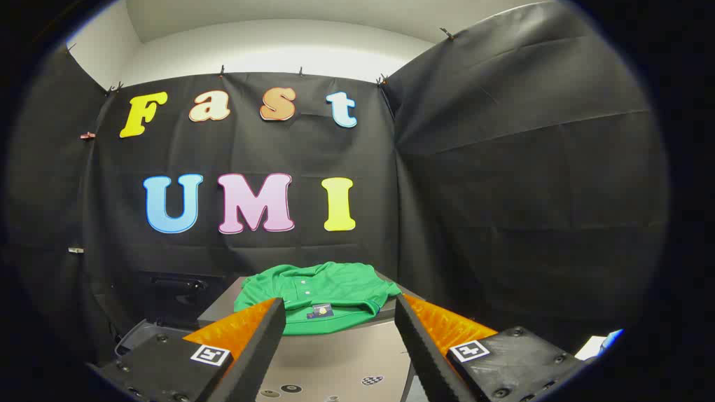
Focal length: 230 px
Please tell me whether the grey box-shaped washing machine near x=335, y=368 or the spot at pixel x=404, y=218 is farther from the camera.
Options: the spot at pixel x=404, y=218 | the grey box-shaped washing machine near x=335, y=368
the spot at pixel x=404, y=218
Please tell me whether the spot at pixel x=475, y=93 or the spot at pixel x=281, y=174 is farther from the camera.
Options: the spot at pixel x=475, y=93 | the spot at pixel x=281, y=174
the spot at pixel x=281, y=174
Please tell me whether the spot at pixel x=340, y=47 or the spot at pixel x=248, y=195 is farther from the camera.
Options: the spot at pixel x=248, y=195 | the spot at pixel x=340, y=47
the spot at pixel x=340, y=47
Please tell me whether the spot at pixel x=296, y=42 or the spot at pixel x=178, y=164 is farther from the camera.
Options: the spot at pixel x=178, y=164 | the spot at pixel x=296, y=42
the spot at pixel x=296, y=42
